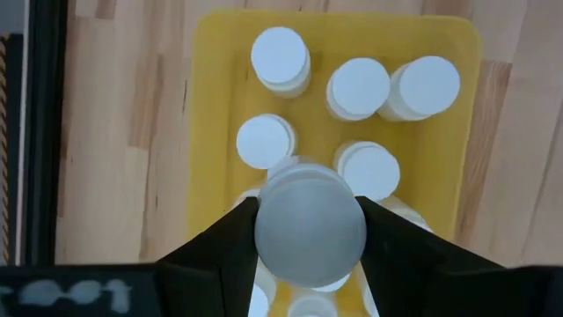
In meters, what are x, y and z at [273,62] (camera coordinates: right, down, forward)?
(-0.007, -0.063, 0.182)

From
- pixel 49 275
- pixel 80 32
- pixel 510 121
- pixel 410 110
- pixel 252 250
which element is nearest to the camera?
pixel 49 275

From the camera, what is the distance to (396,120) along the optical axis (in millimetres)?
225

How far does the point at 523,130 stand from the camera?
0.770ft

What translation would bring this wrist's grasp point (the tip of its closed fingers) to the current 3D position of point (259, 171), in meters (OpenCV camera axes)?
(-0.032, -0.010, 0.153)

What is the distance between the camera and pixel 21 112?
0.892 ft

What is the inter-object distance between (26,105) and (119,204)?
12.6 centimetres

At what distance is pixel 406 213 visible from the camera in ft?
0.64

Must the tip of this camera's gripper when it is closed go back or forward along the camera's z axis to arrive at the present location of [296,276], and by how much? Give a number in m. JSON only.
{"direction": "back", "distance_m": 0.022}

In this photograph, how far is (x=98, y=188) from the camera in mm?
284

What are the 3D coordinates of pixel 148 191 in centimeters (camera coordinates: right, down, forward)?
(-13.3, 2.9, 27.8)

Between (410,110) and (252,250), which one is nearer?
(252,250)

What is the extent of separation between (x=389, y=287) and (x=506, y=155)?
0.23 m

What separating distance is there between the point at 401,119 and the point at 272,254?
0.16m

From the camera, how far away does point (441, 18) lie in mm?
172

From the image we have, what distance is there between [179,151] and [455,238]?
264 mm

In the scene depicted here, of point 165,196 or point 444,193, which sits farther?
point 165,196

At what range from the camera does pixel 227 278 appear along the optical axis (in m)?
0.06

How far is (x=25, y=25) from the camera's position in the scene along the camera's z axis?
0.858 feet

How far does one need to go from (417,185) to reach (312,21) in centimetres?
15.9

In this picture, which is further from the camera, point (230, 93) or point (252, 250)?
point (230, 93)

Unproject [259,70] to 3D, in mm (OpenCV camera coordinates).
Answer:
(-15, -58, 183)

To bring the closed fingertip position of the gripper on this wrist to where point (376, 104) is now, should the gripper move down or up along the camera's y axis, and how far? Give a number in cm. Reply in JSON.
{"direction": "up", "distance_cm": 5.5}

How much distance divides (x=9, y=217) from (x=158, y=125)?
182 millimetres

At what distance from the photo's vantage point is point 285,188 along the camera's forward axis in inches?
3.42

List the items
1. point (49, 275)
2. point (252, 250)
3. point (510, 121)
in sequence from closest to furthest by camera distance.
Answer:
1. point (49, 275)
2. point (252, 250)
3. point (510, 121)

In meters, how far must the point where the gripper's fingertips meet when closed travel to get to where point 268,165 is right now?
0.08
